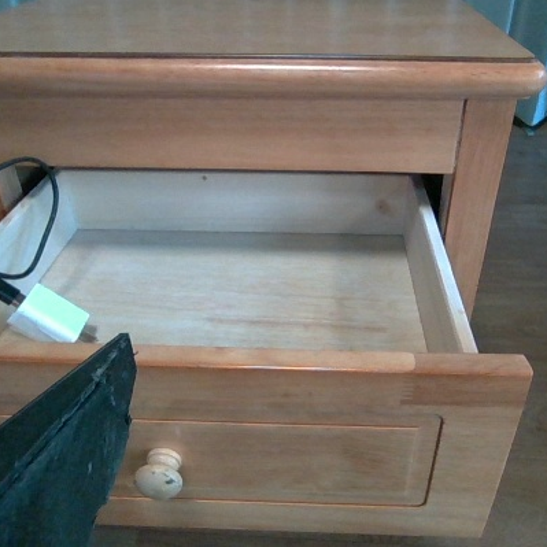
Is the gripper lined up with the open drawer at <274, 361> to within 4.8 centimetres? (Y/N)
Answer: N
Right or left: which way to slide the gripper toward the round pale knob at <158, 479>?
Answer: left
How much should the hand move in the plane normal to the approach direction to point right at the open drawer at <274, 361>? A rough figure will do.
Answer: left by 0.02 metres, then down by 0.12 metres
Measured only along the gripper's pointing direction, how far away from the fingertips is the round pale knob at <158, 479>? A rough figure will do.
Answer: approximately 0.10 metres
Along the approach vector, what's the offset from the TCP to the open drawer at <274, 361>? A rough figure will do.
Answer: approximately 0.12 metres
